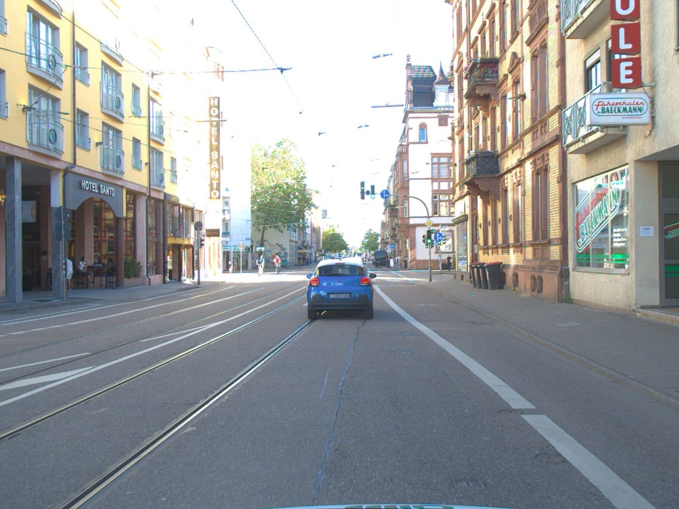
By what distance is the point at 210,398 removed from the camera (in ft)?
25.9

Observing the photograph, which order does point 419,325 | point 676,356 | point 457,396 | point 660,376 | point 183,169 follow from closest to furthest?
point 457,396, point 660,376, point 676,356, point 419,325, point 183,169

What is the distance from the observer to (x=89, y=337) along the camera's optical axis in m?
14.6

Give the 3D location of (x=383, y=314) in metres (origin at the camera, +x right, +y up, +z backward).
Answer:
(1.24, -1.59, -19.12)

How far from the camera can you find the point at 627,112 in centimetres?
1341

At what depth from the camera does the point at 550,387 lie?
8.18 m

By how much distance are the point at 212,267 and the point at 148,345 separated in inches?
1705

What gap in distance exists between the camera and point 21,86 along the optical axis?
80.8ft

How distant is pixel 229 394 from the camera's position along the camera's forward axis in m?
7.90

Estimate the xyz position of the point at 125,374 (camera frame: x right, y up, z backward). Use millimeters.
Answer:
(-2965, -1581, -9617)

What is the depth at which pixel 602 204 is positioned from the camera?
16.8 meters

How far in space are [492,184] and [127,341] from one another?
1912 cm

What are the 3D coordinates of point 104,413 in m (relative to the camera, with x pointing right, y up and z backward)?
(-2.44, -1.57, -7.21)

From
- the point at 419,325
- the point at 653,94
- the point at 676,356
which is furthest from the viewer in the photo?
the point at 419,325

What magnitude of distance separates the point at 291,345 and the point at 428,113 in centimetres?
6649

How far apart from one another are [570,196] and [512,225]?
7.60m

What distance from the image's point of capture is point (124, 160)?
34526 mm

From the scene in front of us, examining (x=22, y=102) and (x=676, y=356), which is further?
(x=22, y=102)

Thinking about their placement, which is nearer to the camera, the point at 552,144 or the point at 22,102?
the point at 552,144

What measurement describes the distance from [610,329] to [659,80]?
479 cm

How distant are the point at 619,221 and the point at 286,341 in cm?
825

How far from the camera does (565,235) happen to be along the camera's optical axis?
19.4m
